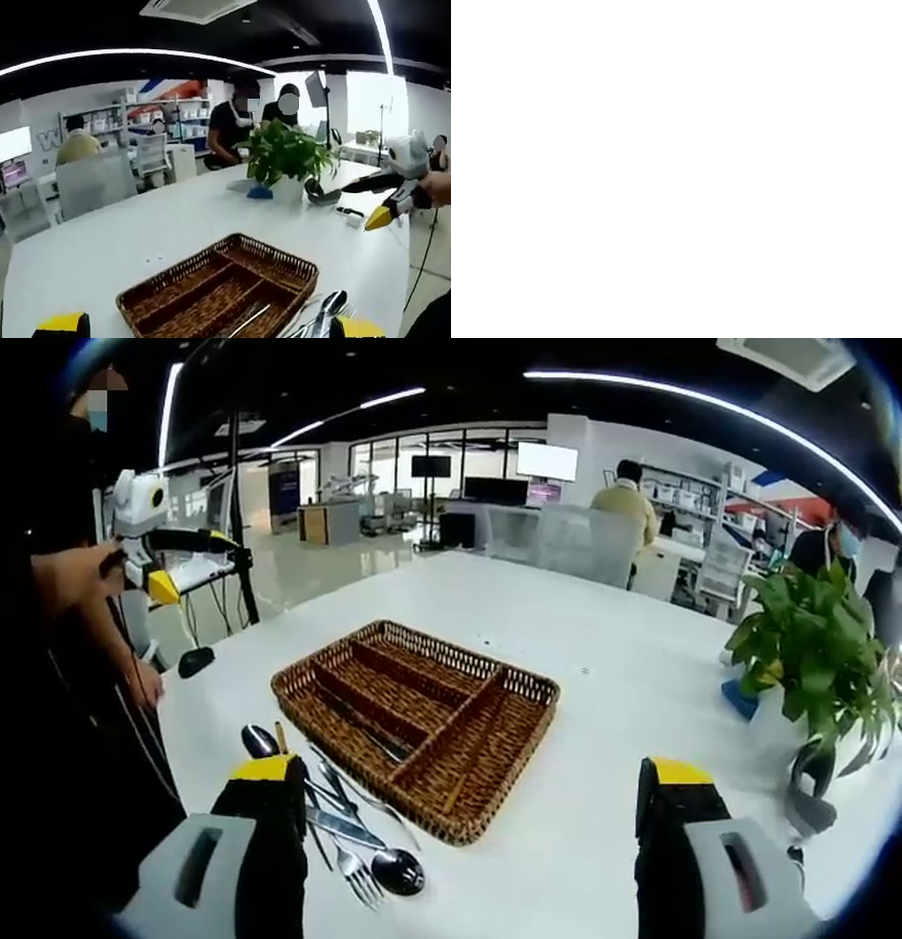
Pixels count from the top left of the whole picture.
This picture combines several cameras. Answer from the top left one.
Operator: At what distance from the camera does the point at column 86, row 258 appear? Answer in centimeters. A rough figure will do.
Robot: 52 centimeters
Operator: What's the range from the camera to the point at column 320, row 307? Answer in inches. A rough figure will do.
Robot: 13 inches
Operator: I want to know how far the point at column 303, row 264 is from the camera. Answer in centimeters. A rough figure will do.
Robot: 42 centimeters
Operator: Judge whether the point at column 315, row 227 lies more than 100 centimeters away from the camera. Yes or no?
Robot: no
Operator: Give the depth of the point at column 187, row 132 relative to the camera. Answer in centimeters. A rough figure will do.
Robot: 505 centimeters
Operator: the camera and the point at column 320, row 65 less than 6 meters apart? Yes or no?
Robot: yes
